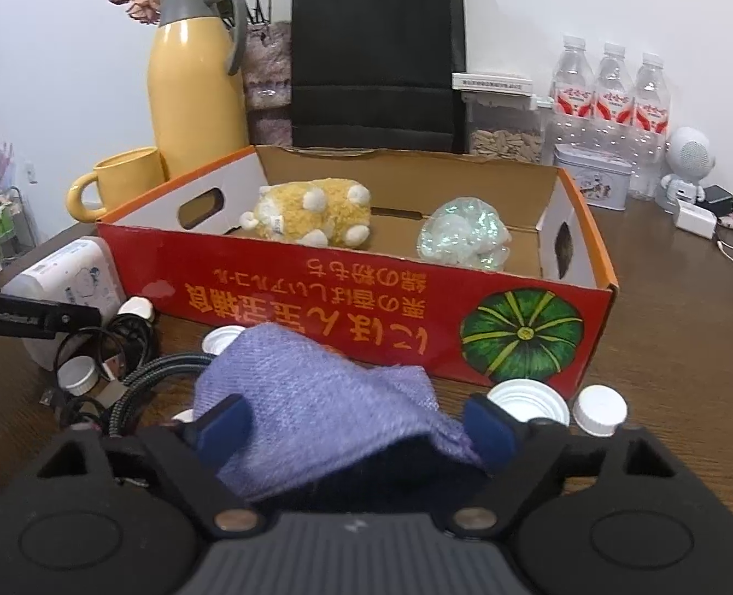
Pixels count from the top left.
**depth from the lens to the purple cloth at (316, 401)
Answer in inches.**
5.0 inches.

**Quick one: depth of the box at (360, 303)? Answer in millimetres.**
207 millimetres.

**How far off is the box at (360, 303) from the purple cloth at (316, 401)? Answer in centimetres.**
8.7 centimetres.

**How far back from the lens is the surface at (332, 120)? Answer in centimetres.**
56.7 centimetres.

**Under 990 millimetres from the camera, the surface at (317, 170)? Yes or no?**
Yes.

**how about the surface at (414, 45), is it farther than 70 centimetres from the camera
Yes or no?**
No.

